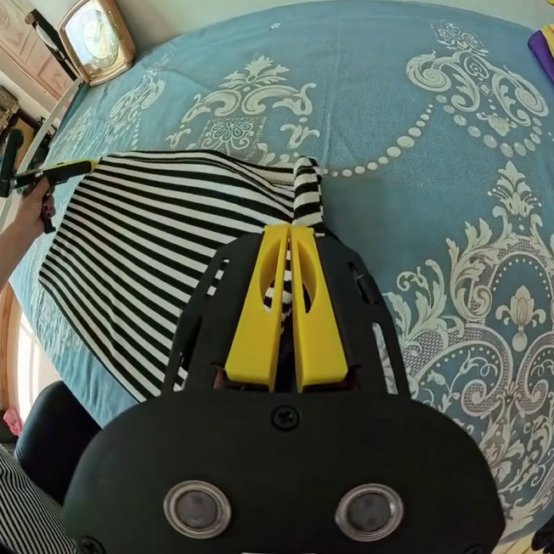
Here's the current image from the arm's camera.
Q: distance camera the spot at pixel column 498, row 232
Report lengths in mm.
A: Approximately 146 millimeters.
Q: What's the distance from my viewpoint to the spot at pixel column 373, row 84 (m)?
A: Approximately 0.208 meters.
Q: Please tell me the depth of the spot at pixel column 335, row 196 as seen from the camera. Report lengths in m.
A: Approximately 0.205 meters.
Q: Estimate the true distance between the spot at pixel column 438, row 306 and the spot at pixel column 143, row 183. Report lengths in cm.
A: Approximately 37.6 centimeters.
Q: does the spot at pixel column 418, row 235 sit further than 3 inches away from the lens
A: Yes.
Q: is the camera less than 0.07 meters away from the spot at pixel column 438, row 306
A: No.
